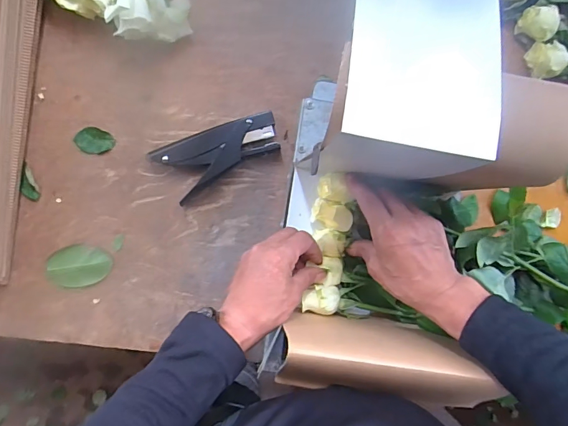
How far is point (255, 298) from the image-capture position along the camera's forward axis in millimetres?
395

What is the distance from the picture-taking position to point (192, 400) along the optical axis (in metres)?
0.351

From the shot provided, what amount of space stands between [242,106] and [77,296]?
12.36 inches

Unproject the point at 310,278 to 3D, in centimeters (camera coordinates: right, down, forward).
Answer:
(2.9, 7.3, 45.5)

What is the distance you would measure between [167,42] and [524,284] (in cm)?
55.4

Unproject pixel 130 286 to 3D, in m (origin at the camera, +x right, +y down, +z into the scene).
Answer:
(-0.192, 0.092, 0.512)

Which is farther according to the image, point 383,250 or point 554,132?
point 383,250

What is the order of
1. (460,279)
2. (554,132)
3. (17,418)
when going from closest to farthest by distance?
(554,132), (460,279), (17,418)

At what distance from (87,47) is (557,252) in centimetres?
63.3

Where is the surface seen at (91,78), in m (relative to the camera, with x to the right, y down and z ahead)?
(-0.234, -0.164, 0.500)

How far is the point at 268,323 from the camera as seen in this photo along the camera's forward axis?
40.0 centimetres

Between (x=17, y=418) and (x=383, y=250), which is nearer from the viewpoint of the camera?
(x=383, y=250)

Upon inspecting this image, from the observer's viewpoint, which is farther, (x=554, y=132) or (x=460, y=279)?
(x=460, y=279)

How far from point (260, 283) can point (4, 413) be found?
4.078 feet

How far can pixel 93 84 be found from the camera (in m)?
0.500

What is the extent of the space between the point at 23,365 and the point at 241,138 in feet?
3.741

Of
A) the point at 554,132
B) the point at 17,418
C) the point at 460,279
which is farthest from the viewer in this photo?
the point at 17,418

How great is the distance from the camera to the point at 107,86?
0.502 metres

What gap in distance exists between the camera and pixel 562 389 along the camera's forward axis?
31.8 centimetres

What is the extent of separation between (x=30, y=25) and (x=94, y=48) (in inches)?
2.75

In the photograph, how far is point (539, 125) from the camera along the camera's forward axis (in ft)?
1.128

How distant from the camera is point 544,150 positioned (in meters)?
0.344

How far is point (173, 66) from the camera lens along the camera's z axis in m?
0.508
